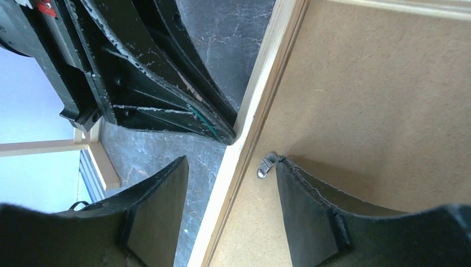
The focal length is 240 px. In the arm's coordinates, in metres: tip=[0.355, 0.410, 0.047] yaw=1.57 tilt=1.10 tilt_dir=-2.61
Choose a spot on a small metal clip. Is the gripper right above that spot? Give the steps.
Small metal clip: at (269, 161)
Where the gripper would land: (258, 158)
Error right in the picture ≈ 0.011 m
Error up in the picture ≈ -0.001 m
Picture right, in the arm's axes = (cos(yaw), sin(yaw)) = (cos(1.57), sin(1.57)) = (0.001, 1.000)
Picture up, in the arm's axes = (-sin(yaw), cos(yaw)) = (-1.000, 0.001)
Move = error right × picture right + error up × picture up = 0.011 × (0.001, 1.000) + (-0.001) × (-1.000, 0.001) = (0.001, 0.011) m
Target = tip + move = (0.355, 0.410) + (0.001, 0.011) = (0.356, 0.421) m
Distance to move = √(0.001² + 0.011²) = 0.011 m
Lined up (within 0.02 m)? 0.011 < 0.02, so yes
